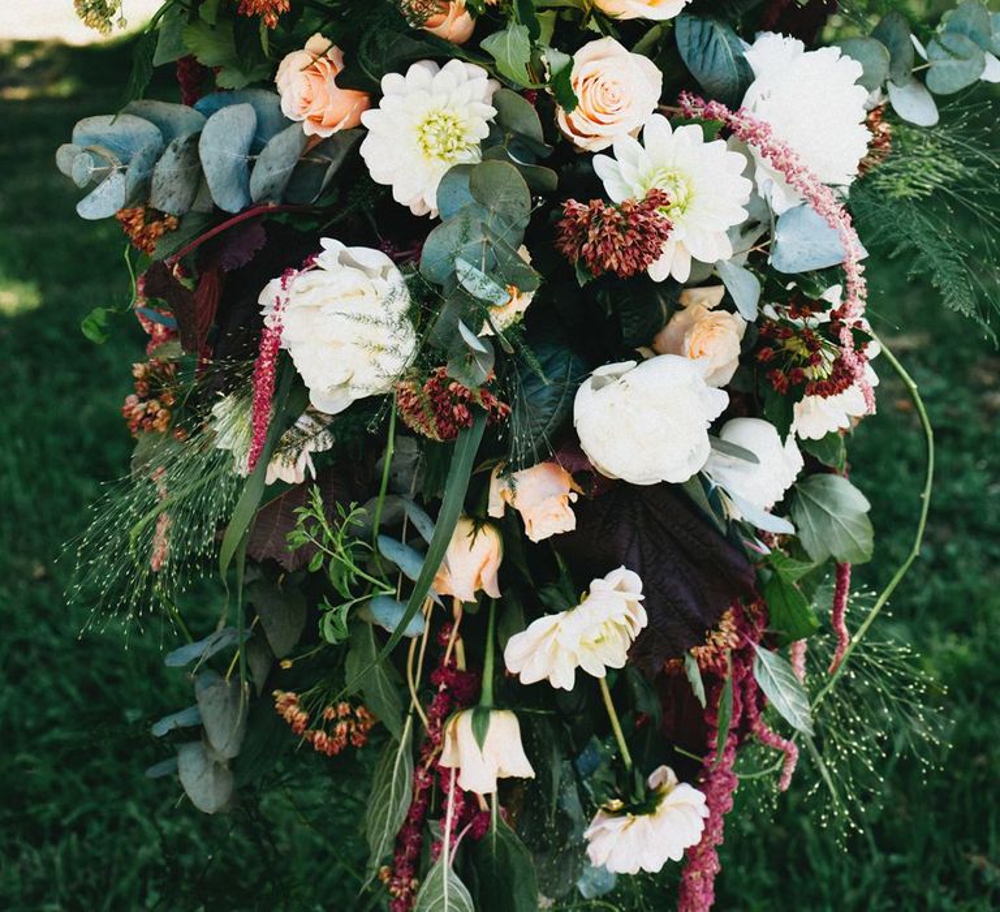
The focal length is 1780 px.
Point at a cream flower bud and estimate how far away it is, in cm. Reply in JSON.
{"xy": [647, 420], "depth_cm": 95.3}
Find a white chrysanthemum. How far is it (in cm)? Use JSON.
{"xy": [807, 112], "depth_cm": 102.6}
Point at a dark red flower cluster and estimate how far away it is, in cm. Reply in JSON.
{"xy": [426, 777], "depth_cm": 112.3}
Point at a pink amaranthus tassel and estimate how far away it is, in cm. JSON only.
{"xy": [818, 202], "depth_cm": 100.2}
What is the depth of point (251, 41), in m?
1.03
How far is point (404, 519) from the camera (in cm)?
107.5
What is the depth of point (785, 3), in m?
1.09
